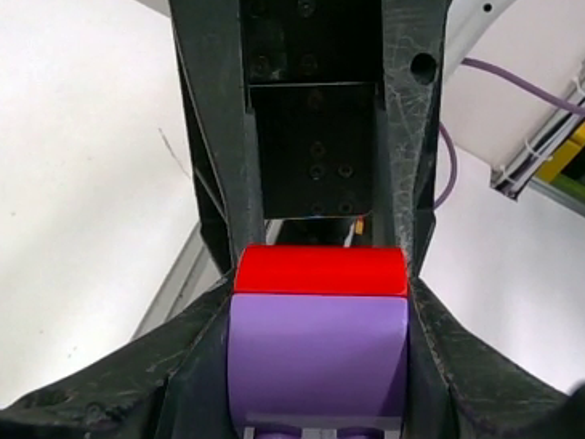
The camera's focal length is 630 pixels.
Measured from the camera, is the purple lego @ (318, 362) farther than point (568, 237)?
no
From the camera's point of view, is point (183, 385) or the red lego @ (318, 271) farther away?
the red lego @ (318, 271)
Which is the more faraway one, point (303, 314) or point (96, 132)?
point (96, 132)
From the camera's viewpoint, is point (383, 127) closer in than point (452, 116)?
yes
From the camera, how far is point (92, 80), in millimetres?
~700 mm
